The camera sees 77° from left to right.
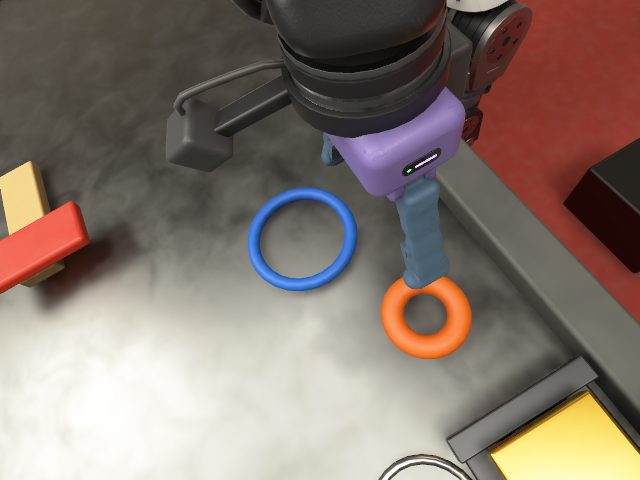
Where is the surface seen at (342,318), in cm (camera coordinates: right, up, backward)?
(2.3, -7.9, -40.8)

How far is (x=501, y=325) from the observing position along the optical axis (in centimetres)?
37.9

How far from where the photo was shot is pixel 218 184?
0.504m

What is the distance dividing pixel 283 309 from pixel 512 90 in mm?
1541

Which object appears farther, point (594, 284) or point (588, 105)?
point (588, 105)

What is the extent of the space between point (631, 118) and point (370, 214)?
149.8 cm

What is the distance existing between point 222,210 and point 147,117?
0.676ft

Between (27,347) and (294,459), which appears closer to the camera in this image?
(294,459)

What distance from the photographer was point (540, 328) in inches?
14.63

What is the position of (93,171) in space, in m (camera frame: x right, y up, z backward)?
(-0.308, 0.093, -0.551)

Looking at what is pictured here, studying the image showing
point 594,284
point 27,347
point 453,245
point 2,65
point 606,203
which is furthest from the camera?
point 606,203

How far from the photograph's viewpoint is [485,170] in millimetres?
406

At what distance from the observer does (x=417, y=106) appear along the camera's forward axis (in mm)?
155

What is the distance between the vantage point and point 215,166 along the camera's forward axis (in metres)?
0.192

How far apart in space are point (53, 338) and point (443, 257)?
445mm

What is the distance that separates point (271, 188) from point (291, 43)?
35.9 cm

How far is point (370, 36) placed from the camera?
12.6cm

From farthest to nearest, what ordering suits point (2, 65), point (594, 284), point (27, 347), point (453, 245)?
point (2, 65)
point (27, 347)
point (453, 245)
point (594, 284)

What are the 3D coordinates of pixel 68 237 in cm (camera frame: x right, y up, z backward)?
(-27.6, 0.3, -44.4)

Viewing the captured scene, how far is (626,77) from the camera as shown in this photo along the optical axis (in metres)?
1.508

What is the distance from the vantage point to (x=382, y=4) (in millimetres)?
121

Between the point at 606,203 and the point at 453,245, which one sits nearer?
the point at 453,245

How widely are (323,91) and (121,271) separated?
0.416 meters
